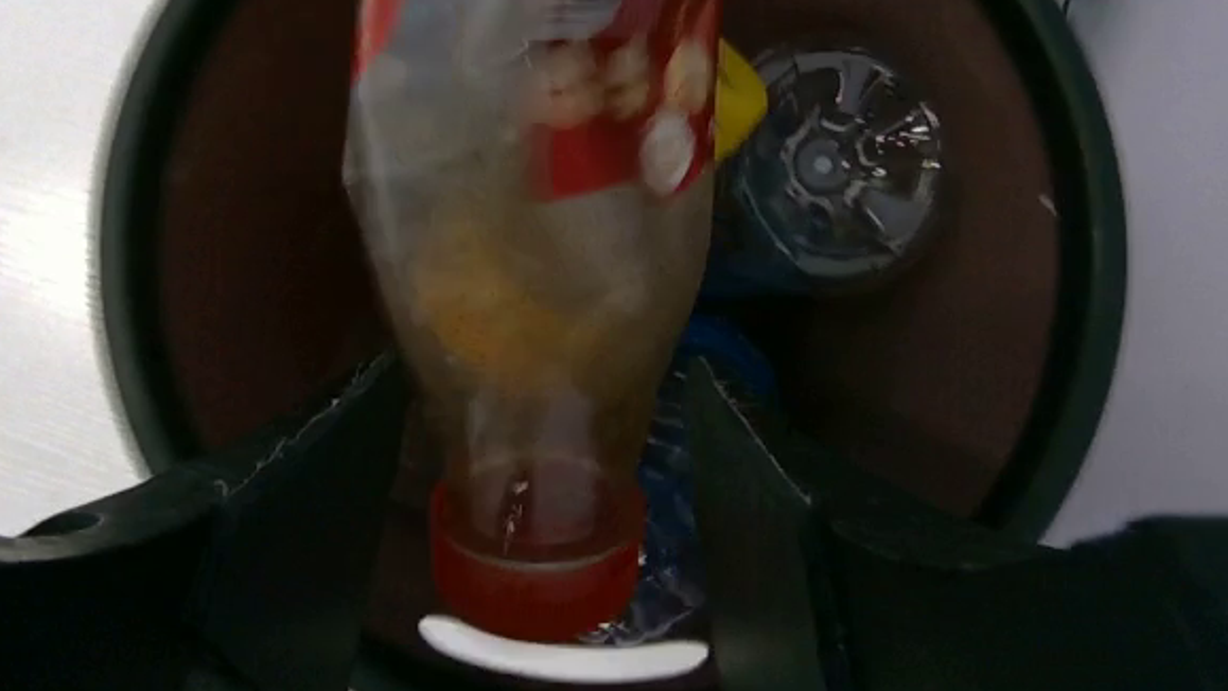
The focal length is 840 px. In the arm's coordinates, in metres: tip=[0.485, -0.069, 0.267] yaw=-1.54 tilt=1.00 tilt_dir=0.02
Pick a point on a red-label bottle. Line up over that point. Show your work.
Red-label bottle: at (544, 85)
Going straight down, the gripper lands at: (539, 376)
Gap right in the picture ≈ 0.001 m
Gap up in the picture ≈ 0.041 m
Picture right, in the arm's axes = (cos(yaw), sin(yaw)) = (cos(-1.54), sin(-1.54)) = (0.031, -1.000)
Picture up, in the arm's axes = (-sin(yaw), cos(yaw)) = (1.000, 0.031)
Move = gap right × picture right + gap up × picture up = 0.001 × (0.031, -1.000) + 0.041 × (1.000, 0.031) = (0.041, 0.000) m
Goal = tip + move = (0.485, -0.069) + (0.041, 0.000) = (0.526, -0.069) m
Length of the move = √(0.041² + 0.000²) = 0.041 m
Lined up to begin with (within 0.02 m)? 0.041 ≥ 0.02, so no
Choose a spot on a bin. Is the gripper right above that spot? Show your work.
Bin: at (141, 191)
Going straight down, the gripper lands at: (539, 376)
Gap right in the picture ≈ -0.078 m
Gap up in the picture ≈ 0.035 m
Picture right, in the arm's axes = (cos(yaw), sin(yaw)) = (cos(-1.54), sin(-1.54)) = (0.031, -1.000)
Picture up, in the arm's axes = (-sin(yaw), cos(yaw)) = (1.000, 0.031)
Move = gap right × picture right + gap up × picture up = -0.078 × (0.031, -1.000) + 0.035 × (1.000, 0.031) = (0.033, 0.079) m
Goal = tip + move = (0.485, -0.069) + (0.033, 0.079) = (0.518, 0.010) m
Length of the move = √(0.033² + 0.079²) = 0.086 m
Lined up (within 0.02 m)? 0.086 ≥ 0.02, so no
